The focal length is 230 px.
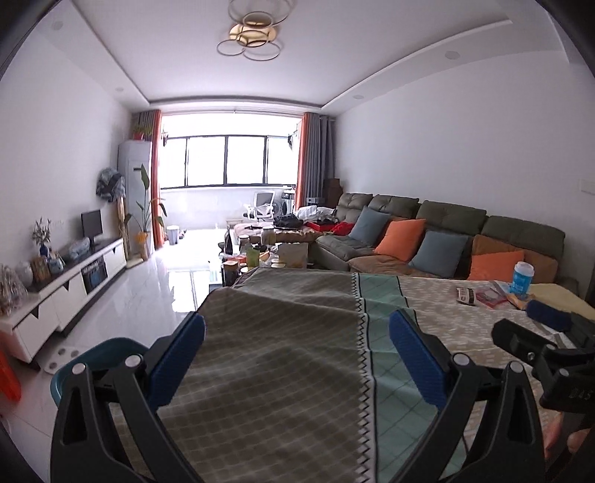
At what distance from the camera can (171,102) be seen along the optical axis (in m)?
2.503

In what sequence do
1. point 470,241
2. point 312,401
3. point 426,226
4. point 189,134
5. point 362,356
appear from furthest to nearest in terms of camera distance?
1. point 189,134
2. point 426,226
3. point 470,241
4. point 362,356
5. point 312,401

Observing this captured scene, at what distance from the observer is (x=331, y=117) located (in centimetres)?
357.6

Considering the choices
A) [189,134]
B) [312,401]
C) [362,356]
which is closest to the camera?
[312,401]

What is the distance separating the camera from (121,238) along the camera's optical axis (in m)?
2.145

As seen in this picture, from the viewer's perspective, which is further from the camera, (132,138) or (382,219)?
(132,138)

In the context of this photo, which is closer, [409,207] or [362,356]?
[362,356]

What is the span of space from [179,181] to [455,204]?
4761mm

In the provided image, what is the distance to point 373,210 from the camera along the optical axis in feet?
7.526

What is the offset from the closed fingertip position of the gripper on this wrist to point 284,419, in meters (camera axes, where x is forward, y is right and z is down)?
(0.019, -0.011, 0.107)

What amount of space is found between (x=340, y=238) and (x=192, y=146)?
3.848 meters

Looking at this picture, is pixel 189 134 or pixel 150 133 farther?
pixel 189 134

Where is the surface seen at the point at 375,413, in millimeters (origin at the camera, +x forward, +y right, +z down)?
(154, 67, 146)

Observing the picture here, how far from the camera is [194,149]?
4.190 m

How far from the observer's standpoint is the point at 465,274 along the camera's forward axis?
1250 millimetres

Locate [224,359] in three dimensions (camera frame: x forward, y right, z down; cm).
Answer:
(21.0, -7.7, 11.8)

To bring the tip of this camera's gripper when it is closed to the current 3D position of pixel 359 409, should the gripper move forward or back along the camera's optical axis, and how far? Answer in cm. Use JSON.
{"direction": "forward", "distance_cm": 2.8}

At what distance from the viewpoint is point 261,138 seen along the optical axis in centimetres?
461.6

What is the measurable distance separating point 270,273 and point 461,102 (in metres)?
2.250

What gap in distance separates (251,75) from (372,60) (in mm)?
1433

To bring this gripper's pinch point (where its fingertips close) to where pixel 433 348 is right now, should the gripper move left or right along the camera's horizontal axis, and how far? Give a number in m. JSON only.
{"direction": "right", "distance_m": 0.051}

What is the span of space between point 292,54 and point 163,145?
10.985 feet

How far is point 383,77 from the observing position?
6.459 feet

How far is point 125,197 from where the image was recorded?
2.265 metres

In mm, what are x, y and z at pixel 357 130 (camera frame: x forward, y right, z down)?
(3052, 889, -1761)

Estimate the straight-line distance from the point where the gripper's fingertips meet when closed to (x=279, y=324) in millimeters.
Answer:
171

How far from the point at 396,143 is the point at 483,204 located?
53.20 inches
